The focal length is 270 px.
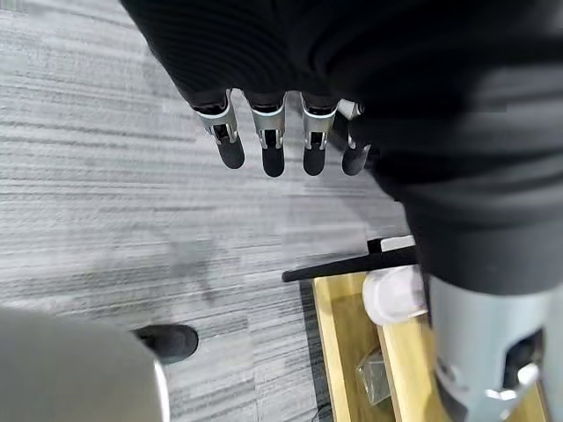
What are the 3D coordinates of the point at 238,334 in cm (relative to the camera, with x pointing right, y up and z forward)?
(-10.6, -23.4, 60.0)

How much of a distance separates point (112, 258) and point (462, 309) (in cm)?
59.9

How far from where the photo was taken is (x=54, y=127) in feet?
1.768

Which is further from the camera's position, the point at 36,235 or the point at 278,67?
the point at 36,235

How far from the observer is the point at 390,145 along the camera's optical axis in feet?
0.202

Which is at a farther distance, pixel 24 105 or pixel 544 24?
pixel 24 105

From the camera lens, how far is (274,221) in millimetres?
701

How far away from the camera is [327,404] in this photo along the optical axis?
661 millimetres

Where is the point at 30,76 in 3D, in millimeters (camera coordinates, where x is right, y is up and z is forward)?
(-507, 297, 538)

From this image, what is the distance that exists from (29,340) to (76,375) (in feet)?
0.119

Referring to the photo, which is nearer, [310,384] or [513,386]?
[513,386]

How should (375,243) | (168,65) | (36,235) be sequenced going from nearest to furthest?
(168,65) < (36,235) < (375,243)

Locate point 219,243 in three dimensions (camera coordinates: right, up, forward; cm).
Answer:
(-15.5, -3.6, 62.5)

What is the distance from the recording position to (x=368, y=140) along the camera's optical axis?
0.067m

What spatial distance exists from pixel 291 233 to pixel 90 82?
553 mm

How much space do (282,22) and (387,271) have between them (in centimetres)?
39.8

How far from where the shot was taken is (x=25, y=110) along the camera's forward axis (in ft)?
1.714

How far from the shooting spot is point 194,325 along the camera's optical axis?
564 millimetres

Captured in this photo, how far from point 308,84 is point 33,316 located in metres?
0.235

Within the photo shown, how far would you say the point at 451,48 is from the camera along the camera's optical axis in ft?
0.142

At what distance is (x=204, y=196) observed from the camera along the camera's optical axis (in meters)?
0.635

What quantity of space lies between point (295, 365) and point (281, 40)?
684mm

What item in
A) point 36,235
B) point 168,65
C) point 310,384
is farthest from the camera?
point 310,384
